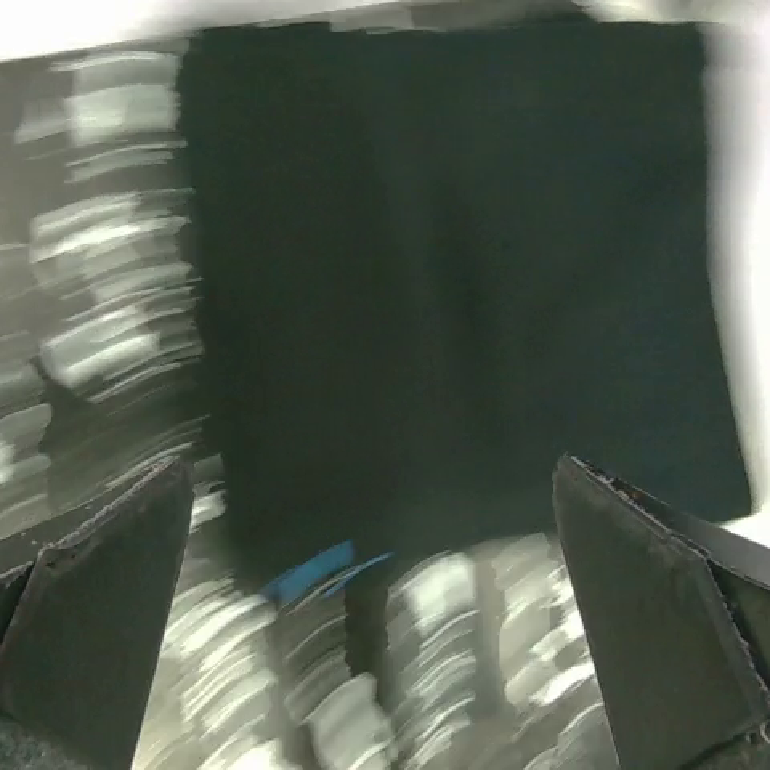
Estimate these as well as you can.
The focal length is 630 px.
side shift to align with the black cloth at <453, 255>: right: 3.8 cm
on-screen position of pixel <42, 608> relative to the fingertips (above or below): below
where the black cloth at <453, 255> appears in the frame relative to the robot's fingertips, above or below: above
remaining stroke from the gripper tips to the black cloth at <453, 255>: 16.5 cm
